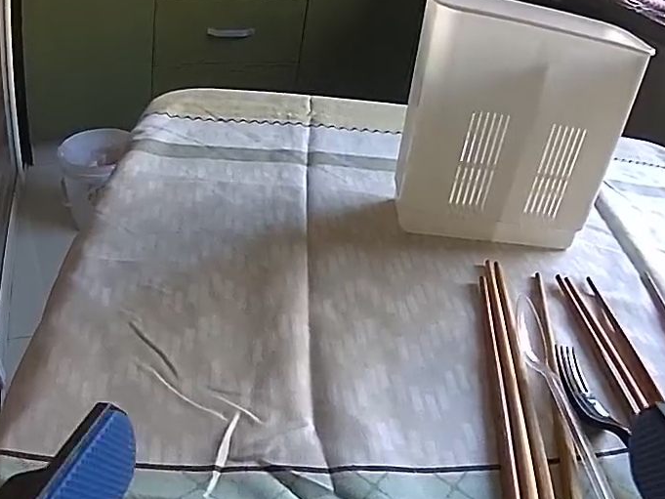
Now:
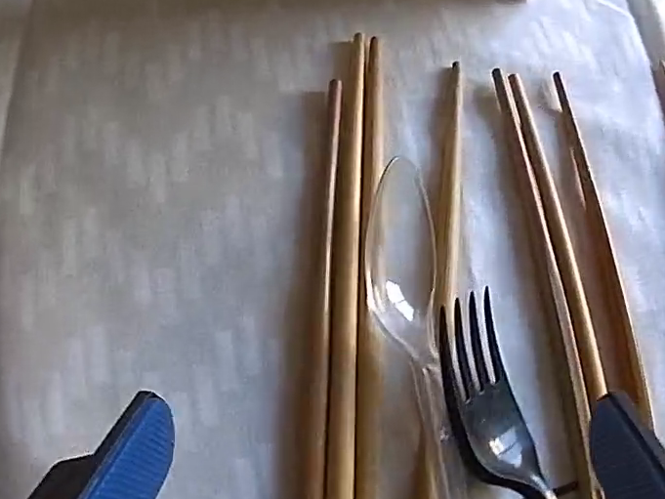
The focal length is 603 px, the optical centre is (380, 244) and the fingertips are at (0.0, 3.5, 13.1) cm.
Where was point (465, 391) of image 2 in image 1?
[573, 389]
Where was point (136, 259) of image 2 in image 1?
[398, 340]
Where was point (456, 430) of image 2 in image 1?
[573, 405]
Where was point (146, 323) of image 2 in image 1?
[408, 366]
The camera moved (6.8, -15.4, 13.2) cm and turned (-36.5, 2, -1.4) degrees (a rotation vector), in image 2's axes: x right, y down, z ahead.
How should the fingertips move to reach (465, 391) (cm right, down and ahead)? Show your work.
Same point in image 1: (573, 389)
Lens distortion: noticeable, but triangulation still works here
Without the rotation = (573, 389) rotated by (36.5, -2, 1.4) degrees = (560, -6)
Disparity in y = -6 - 391 = -397 px
Pixels from centre = -6 - 244 = -250 px
Depth = (focal length * move down - pixels from centre * move ahead) / disparity = (603 * (-15.4) - (-250) * 13.2) / (-397) = (-9286.2 - (-3300)) / (-397) = -5986.2 / (-397) = 15.1 cm
Right of the camera = (x - centre x) * depth / focal length = (465 - 380) * 15.1 / 603 = 2.1 cm
Down from the camera = (y - centre y) * depth / focal length = (391 - 244) * 15.1 / 603 = 3.7 cm
Offset = (right, down, depth) - fingertips = (2.1, 3.7, 15.1) - (0.0, 3.5, 13.1) = (2.1, 0.2, 2.0) cm
Would closing now pinch that exact spot? no
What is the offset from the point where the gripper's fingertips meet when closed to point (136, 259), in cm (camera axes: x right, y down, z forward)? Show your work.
Same point in image 1: (398, 340)
Lens distortion: noticeable, but triangulation still works here
Without the rotation = (398, 340) rotated by (36.5, -2, 1.4) degrees = (380, -69)
Disparity in y = -69 - 259 = -328 px
Pixels from centre = -69 - 244 = -313 px
Depth = (focal length * move down - pixels from centre * move ahead) / disparity = (603 * (-15.4) - (-313) * 13.2) / (-328) = (-9286.2 - (-4131.6)) / (-328) = -5154.6 / (-328) = 15.7 cm
Right of the camera ~ -6.8 cm
Down from the camera ~ 0.4 cm
Offset = (right, down, depth) - fingertips = (-6.8, 0.4, 15.7) - (0.0, 3.5, 13.1) = (-6.8, -3.1, 2.6) cm
Would closing now pinch that exact spot? no
